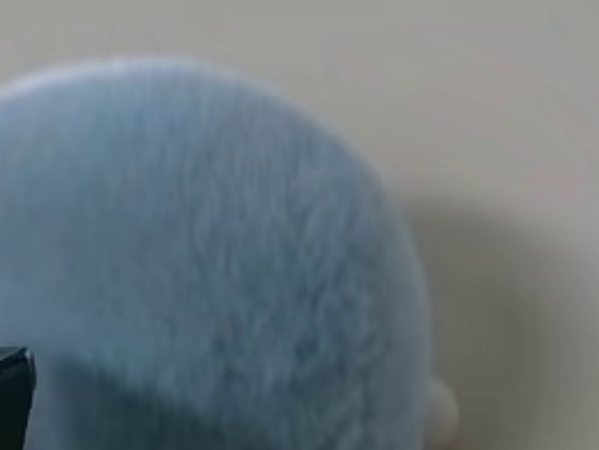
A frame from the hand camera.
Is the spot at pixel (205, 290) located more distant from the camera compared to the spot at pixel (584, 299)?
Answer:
No
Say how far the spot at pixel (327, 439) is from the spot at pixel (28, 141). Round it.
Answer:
Roughly 5 centimeters
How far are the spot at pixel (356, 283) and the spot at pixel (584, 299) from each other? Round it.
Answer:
Roughly 8 centimeters
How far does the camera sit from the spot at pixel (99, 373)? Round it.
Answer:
Roughly 10 centimeters
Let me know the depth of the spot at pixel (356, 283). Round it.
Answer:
Roughly 11 centimeters
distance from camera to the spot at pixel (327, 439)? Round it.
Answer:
Roughly 11 centimeters
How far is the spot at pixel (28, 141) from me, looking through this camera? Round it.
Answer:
Roughly 11 centimeters
